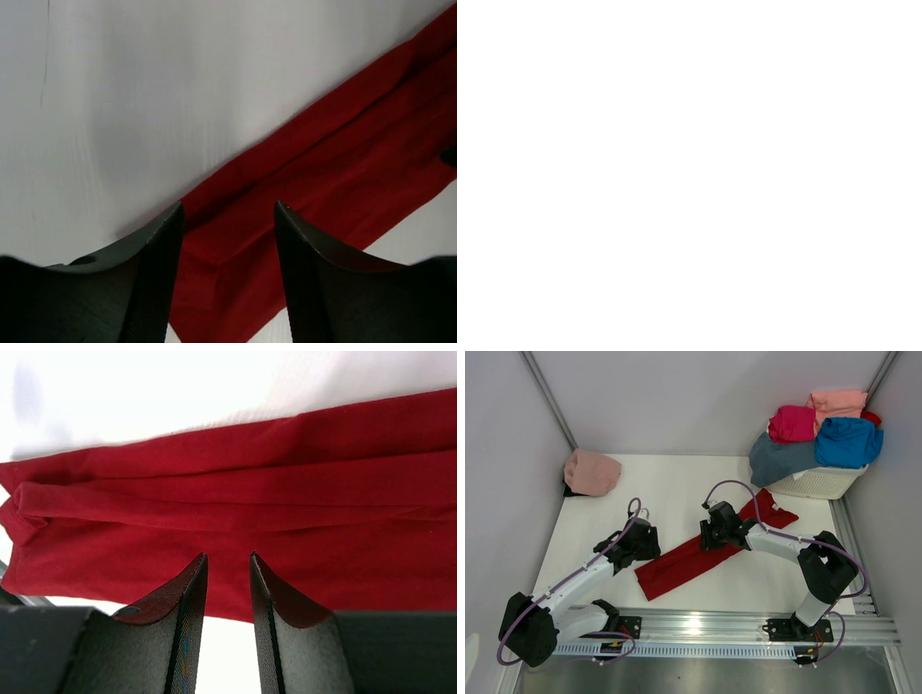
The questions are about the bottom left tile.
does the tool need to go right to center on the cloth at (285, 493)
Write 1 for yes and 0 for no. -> 1
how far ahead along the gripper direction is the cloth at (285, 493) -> ~1.9 in.
